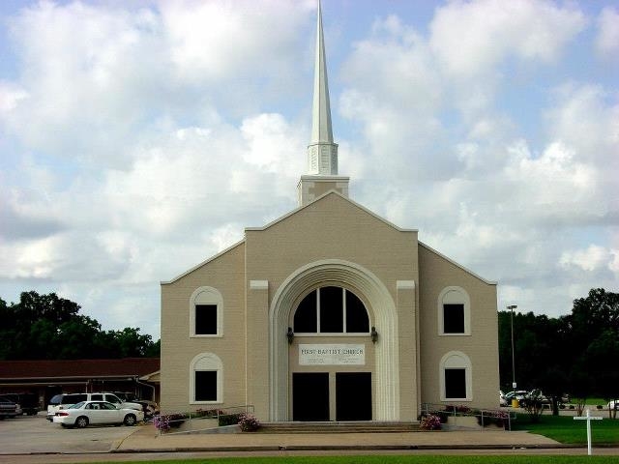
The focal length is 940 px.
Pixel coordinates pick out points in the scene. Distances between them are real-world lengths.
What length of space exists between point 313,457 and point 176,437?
11941 millimetres

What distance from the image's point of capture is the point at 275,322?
3953 centimetres

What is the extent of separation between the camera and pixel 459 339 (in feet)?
134

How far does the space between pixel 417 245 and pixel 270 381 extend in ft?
28.2

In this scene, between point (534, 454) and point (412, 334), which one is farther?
point (412, 334)

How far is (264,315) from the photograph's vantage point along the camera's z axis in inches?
1545

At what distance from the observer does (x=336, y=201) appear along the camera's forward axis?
40.5m

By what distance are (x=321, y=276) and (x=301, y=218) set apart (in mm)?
2643

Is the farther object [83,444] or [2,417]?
[2,417]

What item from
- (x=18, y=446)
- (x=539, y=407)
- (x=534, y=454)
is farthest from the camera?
(x=539, y=407)

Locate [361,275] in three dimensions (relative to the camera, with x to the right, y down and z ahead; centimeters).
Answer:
(221, 188, 4000)

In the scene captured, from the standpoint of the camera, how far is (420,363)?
132ft

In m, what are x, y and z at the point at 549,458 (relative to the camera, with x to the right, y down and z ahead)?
(6.00, 5.66, 23.41)

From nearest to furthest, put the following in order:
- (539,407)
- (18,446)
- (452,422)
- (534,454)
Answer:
(534,454)
(18,446)
(452,422)
(539,407)

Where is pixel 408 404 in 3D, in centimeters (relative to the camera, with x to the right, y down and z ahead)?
(412, 717, 3897)

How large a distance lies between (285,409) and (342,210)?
28.9 feet

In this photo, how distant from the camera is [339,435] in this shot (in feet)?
114

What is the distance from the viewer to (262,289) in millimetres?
39344

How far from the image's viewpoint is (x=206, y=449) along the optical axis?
30.4m

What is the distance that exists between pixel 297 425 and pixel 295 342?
4078 millimetres

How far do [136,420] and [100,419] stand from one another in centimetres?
205

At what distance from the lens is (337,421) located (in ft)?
127

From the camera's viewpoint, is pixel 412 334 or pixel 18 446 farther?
pixel 412 334
